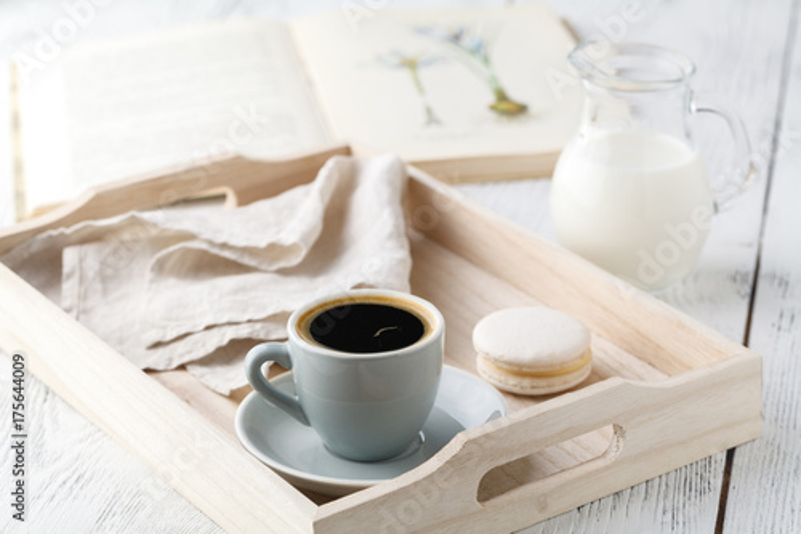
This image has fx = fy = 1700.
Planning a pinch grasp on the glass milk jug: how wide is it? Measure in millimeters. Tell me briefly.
roughly 118 mm
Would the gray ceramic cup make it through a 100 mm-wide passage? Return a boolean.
True
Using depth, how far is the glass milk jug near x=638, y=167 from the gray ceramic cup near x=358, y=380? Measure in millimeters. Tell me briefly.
approx 291 mm
